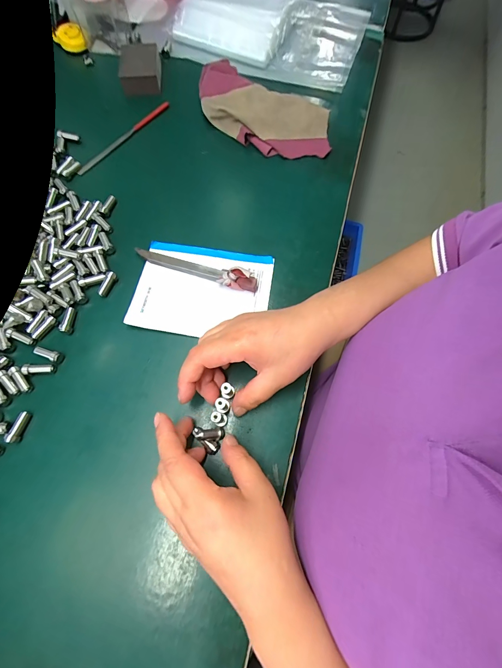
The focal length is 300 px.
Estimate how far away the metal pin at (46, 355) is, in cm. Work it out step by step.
Endpoints: (34, 347), (62, 361)
Physical span ≈ 3.0 cm
Apparent span = √((62 − 34)² + (361 − 347)²) = 31 px
Depth = focal length × physical span / apparent span = 300 × 3.0 / 31 = 29.0 cm
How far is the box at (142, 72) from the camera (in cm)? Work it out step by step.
Endpoints: (140, 42), (140, 95)
Physical span ≈ 7.5 cm
Apparent span = 95 − 42 = 53 px
Depth = focal length × physical span / apparent span = 300 × 7.5 / 53 = 42.5 cm
